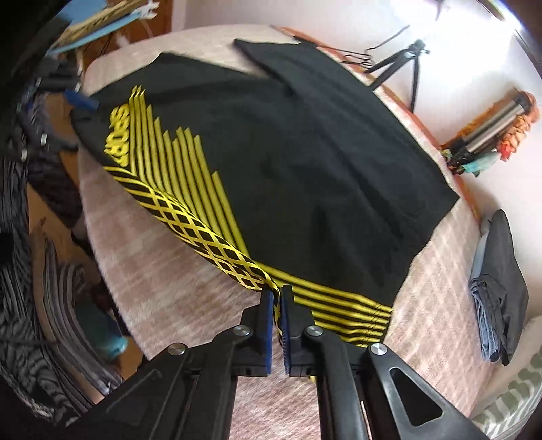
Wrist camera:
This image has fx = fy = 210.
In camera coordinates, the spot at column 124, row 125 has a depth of 16cm.
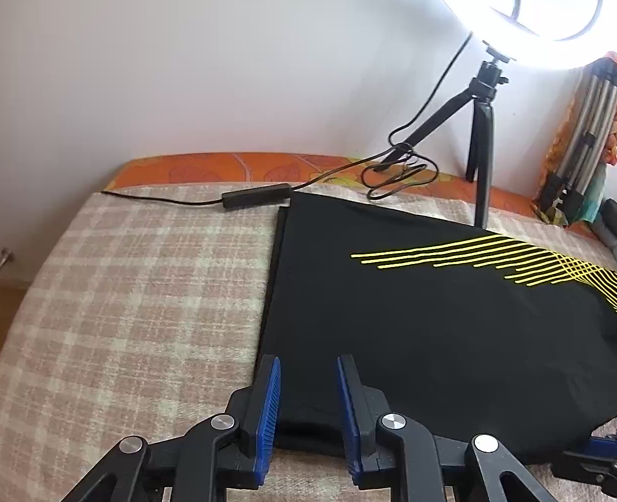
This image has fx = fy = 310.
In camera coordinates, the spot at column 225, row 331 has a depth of 19cm.
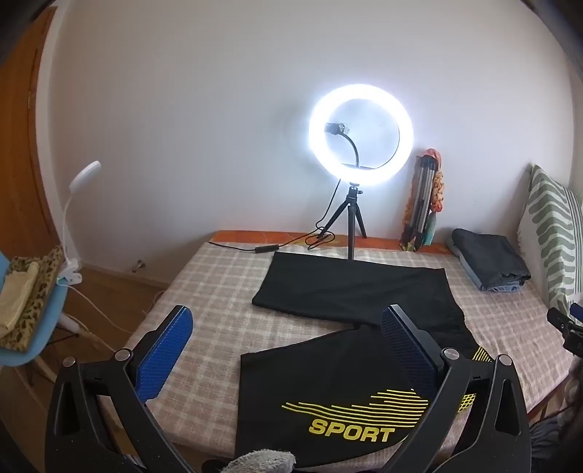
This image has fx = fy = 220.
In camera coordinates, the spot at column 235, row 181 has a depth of 69cm.
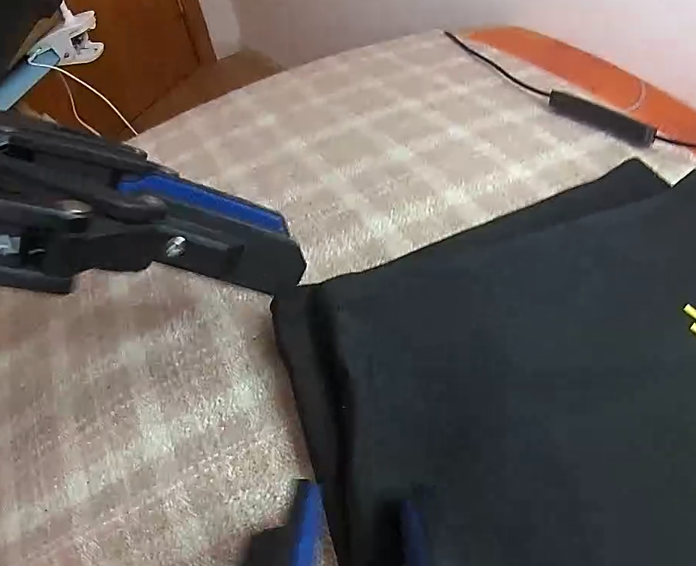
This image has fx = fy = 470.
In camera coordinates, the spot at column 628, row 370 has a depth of 13cm.
